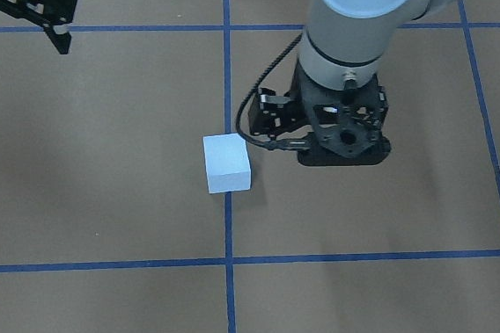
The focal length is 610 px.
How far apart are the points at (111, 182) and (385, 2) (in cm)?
54.6
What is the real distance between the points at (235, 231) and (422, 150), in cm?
31.1
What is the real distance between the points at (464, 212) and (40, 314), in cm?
60.1
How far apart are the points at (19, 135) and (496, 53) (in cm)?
76.6
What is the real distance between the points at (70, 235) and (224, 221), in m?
0.212
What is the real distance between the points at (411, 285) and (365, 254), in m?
0.075
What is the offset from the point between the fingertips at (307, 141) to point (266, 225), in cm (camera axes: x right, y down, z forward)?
-5.1, 11.0, 12.0
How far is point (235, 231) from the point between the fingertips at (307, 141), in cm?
19.0
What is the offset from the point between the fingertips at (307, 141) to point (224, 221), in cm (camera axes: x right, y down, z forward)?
-11.1, 10.5, 12.1
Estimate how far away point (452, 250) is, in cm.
85.5
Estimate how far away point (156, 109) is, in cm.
92.7
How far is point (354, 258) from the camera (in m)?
0.844
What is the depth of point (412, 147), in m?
0.921
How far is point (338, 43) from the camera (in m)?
0.500
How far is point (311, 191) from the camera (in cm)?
88.1
